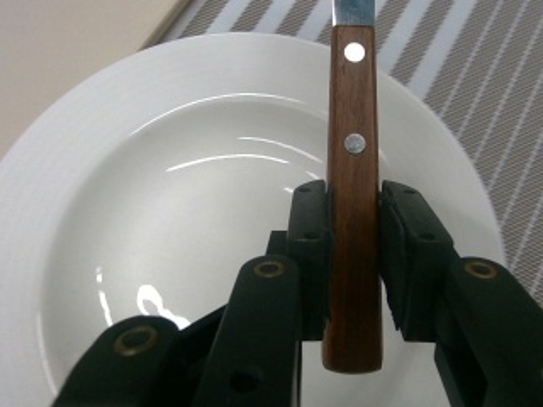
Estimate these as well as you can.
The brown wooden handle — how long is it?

Roughly 3.6 in

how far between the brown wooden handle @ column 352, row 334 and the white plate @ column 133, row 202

Roughly 5.0 in

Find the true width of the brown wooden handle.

Roughly 0.5 in

